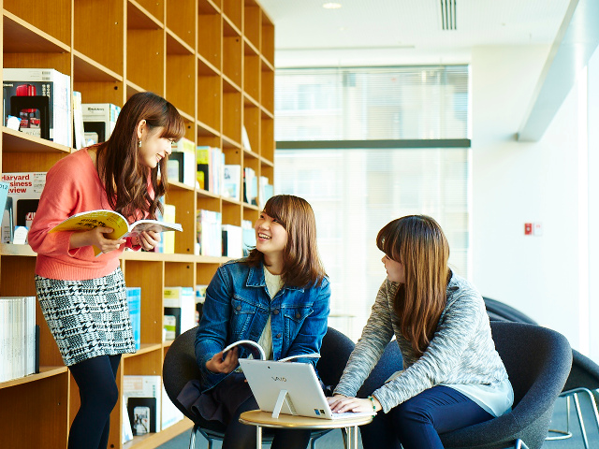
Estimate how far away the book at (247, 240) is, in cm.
604.7
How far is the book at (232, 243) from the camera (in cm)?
558.0
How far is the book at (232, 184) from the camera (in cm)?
560.9
